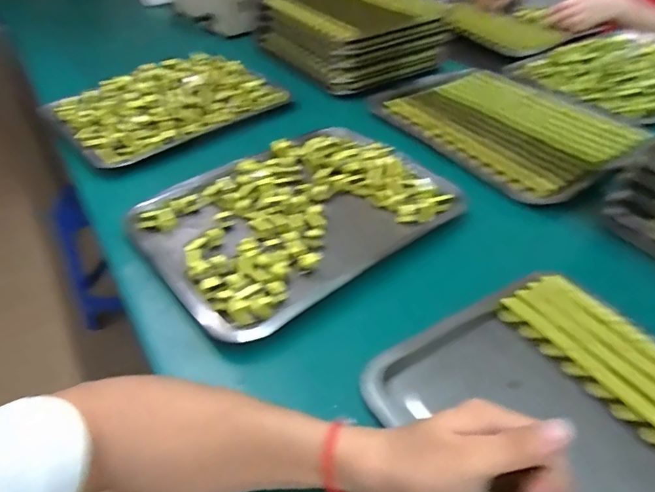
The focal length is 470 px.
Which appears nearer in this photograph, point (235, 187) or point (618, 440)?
point (618, 440)

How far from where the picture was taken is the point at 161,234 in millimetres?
581

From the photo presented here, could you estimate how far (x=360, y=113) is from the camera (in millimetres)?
857

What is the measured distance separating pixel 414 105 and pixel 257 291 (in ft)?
1.598

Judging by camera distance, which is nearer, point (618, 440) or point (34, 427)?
point (34, 427)

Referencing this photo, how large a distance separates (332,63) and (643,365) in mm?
683

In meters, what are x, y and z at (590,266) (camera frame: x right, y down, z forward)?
(0.338, 0.025, 0.636)

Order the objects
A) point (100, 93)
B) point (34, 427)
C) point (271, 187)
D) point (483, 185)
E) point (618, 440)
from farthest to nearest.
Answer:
point (100, 93) > point (483, 185) > point (271, 187) > point (618, 440) > point (34, 427)

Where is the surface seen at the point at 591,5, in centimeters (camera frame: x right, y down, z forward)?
(63.9, -58.6, 116.6)

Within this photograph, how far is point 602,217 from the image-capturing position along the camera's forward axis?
0.641m

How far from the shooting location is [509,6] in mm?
1250

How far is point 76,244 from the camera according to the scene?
140.2 cm

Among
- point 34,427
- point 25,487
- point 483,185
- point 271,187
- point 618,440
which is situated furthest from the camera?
point 483,185

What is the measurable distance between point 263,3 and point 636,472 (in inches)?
41.43

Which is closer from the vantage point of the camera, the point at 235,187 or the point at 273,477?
the point at 273,477

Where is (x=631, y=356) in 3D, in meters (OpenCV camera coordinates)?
(0.277, 0.100, 0.457)

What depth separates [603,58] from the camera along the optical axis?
930 millimetres

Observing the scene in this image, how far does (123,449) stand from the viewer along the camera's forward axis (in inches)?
13.54

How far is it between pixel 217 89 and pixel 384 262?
1.598ft

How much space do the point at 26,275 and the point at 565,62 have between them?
184.6 cm

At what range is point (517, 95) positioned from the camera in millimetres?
832

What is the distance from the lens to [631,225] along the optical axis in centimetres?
60.3

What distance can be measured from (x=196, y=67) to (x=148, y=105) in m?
0.144
